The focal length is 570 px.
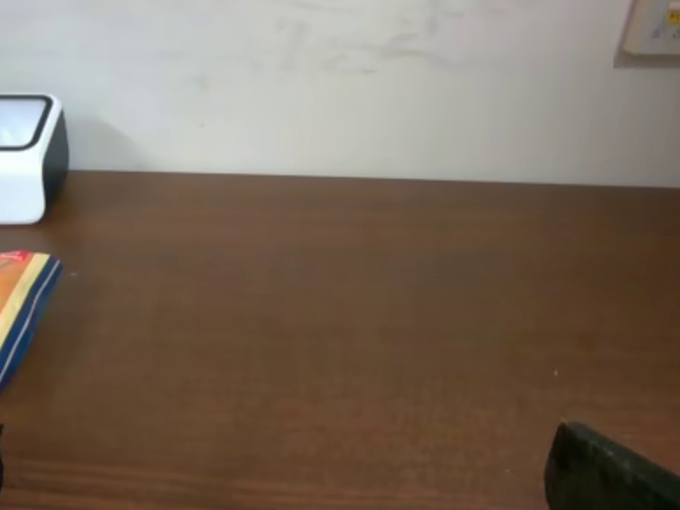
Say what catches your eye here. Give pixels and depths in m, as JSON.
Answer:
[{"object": "pale wall", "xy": [330, 32], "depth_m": 0.557}]

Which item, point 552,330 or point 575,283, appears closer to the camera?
point 552,330

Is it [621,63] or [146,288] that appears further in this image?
[621,63]

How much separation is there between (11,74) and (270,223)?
31.9 cm

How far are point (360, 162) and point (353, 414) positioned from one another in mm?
357

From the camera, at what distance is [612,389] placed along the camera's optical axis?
0.372 metres

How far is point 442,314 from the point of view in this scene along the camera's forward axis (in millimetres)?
426

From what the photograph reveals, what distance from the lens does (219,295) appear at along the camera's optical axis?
0.421 m

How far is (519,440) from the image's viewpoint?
0.328 meters

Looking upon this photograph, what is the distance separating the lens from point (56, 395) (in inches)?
12.56

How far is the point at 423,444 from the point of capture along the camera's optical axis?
31.9 cm

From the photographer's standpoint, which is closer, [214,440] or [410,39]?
[214,440]

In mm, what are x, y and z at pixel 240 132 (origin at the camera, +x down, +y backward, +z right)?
(-133, -603, -107)

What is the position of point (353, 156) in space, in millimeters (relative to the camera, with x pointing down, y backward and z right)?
(-108, -629, 13)

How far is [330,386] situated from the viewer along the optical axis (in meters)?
0.349

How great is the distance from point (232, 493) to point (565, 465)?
0.219 m

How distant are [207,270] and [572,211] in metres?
0.376

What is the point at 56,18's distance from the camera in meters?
0.525
